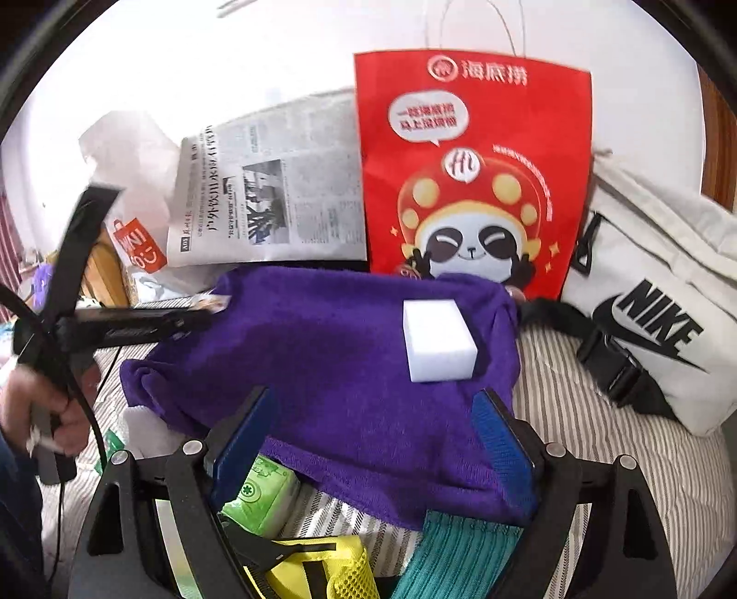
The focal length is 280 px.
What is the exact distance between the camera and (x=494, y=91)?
0.587ft

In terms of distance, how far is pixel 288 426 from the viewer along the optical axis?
8.02 inches

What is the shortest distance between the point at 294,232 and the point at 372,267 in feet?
0.337

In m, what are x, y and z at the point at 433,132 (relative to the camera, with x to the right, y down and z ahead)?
(0.055, -0.168, 0.222)

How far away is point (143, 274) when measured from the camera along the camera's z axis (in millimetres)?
350

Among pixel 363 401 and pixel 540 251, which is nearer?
pixel 363 401

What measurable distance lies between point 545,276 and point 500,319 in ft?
0.287

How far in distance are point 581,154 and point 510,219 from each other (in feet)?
0.339

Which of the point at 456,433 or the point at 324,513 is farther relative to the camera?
the point at 456,433

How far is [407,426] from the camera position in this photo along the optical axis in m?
0.196

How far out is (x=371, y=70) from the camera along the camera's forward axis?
0.194 meters

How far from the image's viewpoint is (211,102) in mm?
246

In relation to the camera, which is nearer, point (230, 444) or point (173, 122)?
point (230, 444)

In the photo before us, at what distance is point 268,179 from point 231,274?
0.435ft

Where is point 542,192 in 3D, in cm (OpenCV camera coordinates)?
(15.9, -11.4, 21.7)

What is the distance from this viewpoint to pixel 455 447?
17.0 cm

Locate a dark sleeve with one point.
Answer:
[18,516]

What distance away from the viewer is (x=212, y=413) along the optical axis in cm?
18.2
